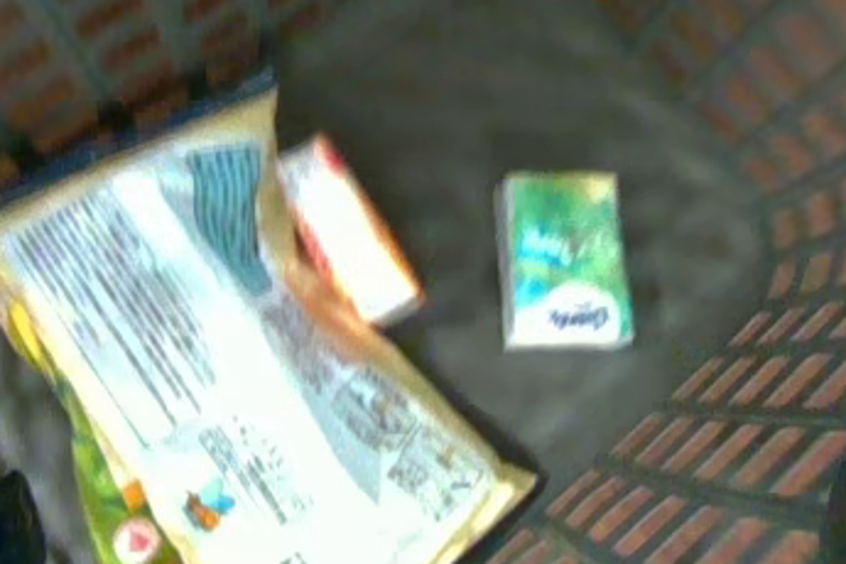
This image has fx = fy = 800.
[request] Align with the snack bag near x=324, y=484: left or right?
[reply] left
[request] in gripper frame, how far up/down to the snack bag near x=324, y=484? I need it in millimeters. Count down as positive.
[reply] 126
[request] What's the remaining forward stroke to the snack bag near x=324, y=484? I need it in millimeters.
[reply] 135
